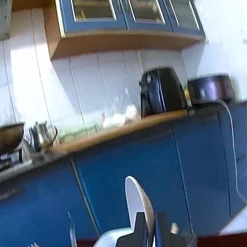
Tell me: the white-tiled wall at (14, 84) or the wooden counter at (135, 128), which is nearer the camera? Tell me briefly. The wooden counter is nearer.
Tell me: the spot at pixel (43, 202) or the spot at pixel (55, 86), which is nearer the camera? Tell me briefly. The spot at pixel (43, 202) is nearer.
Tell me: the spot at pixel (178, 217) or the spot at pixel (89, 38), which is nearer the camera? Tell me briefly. The spot at pixel (178, 217) is nearer.
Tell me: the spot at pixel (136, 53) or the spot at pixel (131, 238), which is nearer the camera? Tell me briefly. The spot at pixel (131, 238) is nearer.
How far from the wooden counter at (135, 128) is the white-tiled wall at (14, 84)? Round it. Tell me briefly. Estimated: 31 inches.
